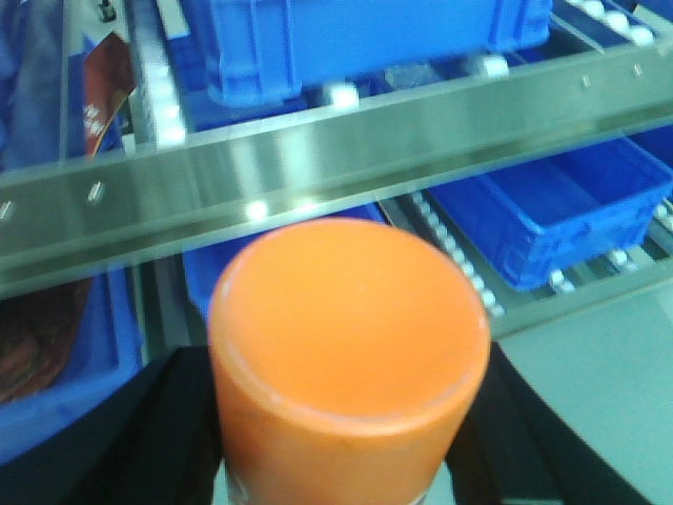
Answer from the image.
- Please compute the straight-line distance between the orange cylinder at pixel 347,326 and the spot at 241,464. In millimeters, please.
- Approximately 32 mm.
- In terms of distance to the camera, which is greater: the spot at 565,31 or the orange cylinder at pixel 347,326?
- The spot at 565,31.
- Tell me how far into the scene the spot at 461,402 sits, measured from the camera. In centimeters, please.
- Approximately 7.8 cm.
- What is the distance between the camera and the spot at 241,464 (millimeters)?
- Approximately 92 mm.
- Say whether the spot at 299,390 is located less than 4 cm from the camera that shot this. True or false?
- False.
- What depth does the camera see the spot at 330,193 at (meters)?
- Approximately 0.467 m.
